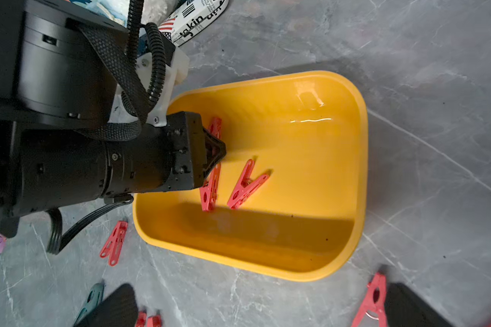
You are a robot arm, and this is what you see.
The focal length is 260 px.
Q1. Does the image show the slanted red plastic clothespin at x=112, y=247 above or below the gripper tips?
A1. above

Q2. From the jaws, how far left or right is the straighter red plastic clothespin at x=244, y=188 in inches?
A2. 0.4 inches left

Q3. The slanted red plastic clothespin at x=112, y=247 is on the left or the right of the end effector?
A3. left

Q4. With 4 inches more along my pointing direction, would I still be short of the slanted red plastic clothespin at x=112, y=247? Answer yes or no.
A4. yes

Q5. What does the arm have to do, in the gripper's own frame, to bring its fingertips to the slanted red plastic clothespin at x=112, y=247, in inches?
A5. 7.9 inches left, then 7.3 inches down, then 8.0 inches forward

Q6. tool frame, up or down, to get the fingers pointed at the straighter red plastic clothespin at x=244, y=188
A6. down

